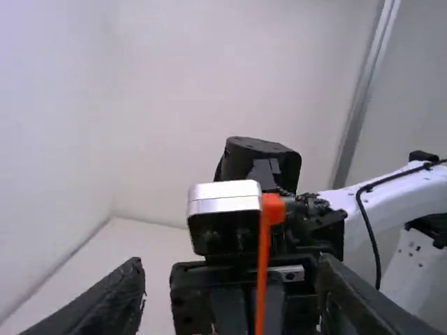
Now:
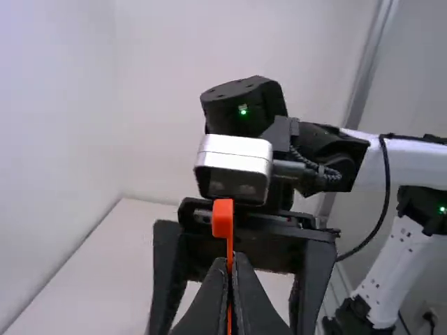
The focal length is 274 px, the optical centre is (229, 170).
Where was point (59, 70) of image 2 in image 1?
[63, 79]
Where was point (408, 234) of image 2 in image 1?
[418, 248]
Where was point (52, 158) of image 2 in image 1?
[45, 165]
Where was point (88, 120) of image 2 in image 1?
[86, 132]
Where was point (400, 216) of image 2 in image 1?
[407, 228]
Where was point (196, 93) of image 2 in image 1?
[196, 112]
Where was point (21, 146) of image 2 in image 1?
[14, 150]
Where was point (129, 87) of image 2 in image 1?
[130, 104]
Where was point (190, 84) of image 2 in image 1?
[191, 103]
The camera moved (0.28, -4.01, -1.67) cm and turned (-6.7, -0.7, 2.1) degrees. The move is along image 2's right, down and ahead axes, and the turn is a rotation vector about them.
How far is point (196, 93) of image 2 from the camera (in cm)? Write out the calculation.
In image 1: (196, 112)
Lens distortion: small
Corrected for the turn = (196, 112) rotated by (6.7, 0.7, -2.1) degrees = (196, 79)
Disparity in y = 79 − 93 = -14 px
Pixels from centre = 79 − 170 = -91 px
Depth = (focal length × move down − pixels from centre × move ahead) ÷ disparity = (274 × (-4.01) − (-91) × (-1.67)) ÷ (-14) = (-1098.74 − 151.97) ÷ (-14) = -1250.71 ÷ (-14) = 89.3 cm
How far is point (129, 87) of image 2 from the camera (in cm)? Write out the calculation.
In image 1: (130, 104)
Lens distortion: small
Corrected for the turn = (130, 104) rotated by (6.7, 0.7, -2.1) degrees = (127, 73)
Disparity in y = 73 − 87 = -14 px
Pixels from centre = 73 − 170 = -97 px
Depth = (focal length × move down − pixels from centre × move ahead) ÷ disparity = (274 × (-4.01) − (-97) × (-1.67)) ÷ (-14) = (-1098.74 − 161.99) ÷ (-14) = -1260.73 ÷ (-14) = 90.1 cm
